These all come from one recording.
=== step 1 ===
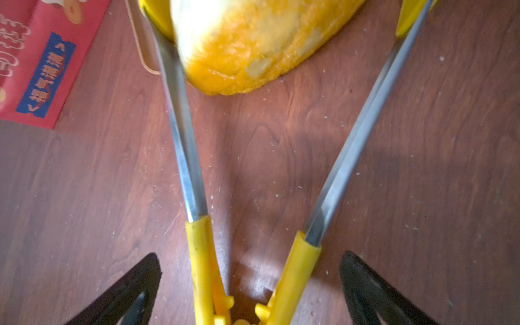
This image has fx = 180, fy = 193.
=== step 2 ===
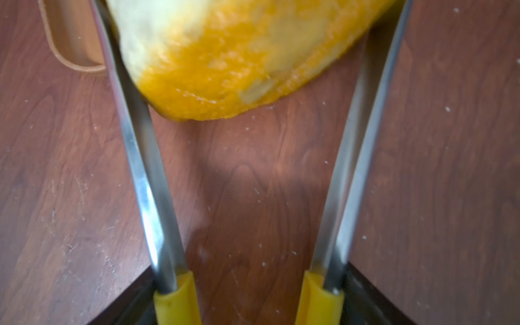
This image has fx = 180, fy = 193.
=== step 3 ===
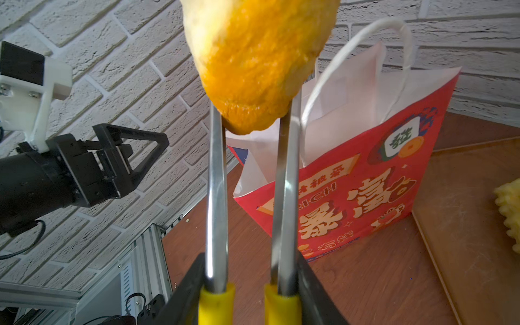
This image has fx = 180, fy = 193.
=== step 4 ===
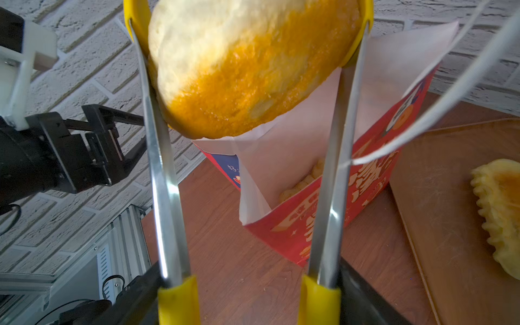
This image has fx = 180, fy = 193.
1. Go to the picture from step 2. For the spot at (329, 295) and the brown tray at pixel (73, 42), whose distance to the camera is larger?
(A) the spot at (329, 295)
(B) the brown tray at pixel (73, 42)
B
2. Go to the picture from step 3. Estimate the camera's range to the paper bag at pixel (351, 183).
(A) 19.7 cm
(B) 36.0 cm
A
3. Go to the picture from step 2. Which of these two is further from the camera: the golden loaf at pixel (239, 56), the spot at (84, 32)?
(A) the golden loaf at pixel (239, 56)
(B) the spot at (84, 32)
B
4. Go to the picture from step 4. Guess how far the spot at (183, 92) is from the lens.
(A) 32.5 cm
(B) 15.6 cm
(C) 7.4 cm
C
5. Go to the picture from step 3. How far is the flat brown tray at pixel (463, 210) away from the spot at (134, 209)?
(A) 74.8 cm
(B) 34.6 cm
A
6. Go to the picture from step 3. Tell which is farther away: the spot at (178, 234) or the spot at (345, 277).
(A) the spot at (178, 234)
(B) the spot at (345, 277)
A
